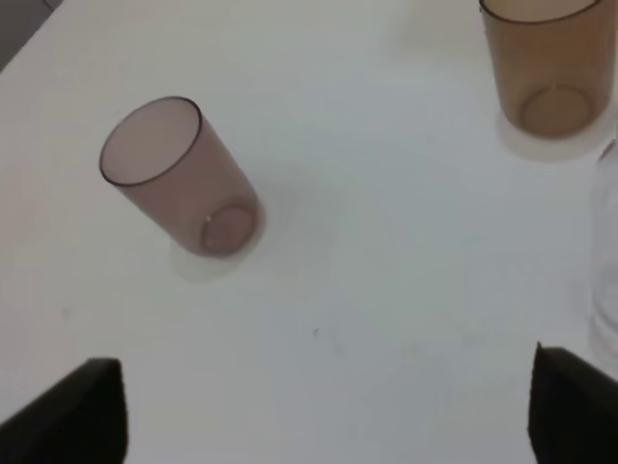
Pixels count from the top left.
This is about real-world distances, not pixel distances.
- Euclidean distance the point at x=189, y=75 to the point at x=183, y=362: 263 mm
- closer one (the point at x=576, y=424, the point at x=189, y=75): The point at x=576, y=424
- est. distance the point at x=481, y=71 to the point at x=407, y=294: 171 mm
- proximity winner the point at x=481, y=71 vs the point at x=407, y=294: The point at x=407, y=294
